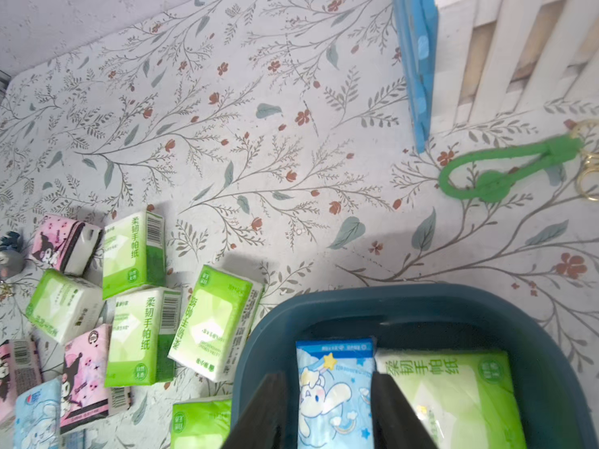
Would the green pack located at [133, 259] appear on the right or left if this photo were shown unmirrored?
Left
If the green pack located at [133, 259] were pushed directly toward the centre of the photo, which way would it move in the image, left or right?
Right
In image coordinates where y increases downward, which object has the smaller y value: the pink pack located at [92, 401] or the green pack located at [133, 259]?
The green pack
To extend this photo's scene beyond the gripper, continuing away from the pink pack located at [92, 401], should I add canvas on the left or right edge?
Right
